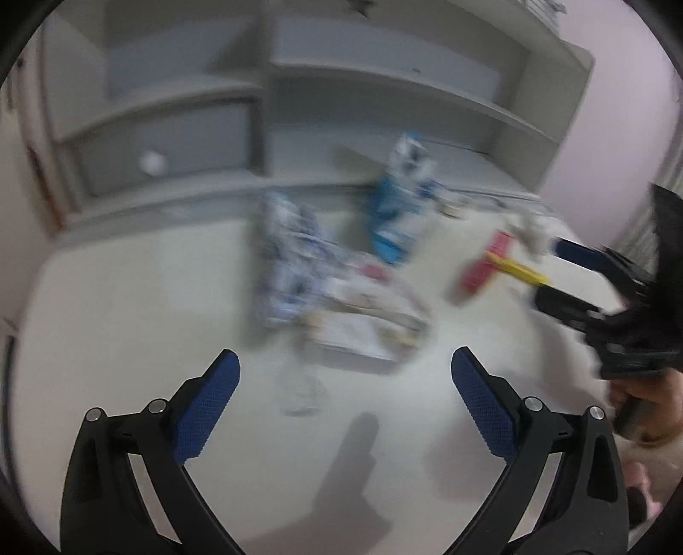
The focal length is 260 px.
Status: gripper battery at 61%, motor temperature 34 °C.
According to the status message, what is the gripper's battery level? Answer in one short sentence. The gripper battery is at 61%.
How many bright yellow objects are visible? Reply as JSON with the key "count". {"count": 1}
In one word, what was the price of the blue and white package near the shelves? Unknown
Quick one: depth of the bag at (x=399, y=205)? Use a full sentence. The bag at (x=399, y=205) has a depth from the camera of 20.2cm.
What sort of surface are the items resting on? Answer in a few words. A white tabletop with shelves behind
